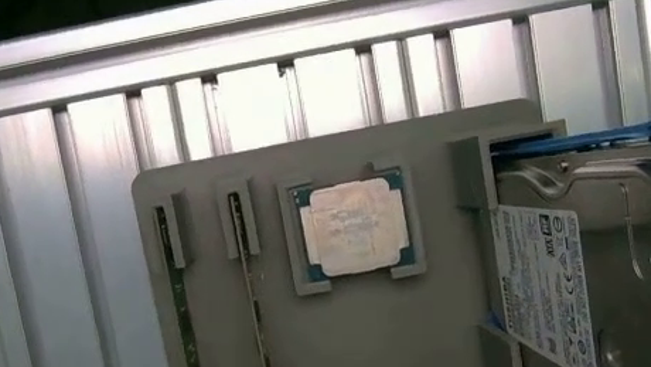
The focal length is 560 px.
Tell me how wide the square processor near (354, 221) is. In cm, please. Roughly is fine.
5 centimetres.
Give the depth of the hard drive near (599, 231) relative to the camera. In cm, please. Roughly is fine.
17 centimetres.
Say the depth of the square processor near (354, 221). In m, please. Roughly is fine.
0.26 metres.
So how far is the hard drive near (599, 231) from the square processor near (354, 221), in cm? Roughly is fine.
11 centimetres.
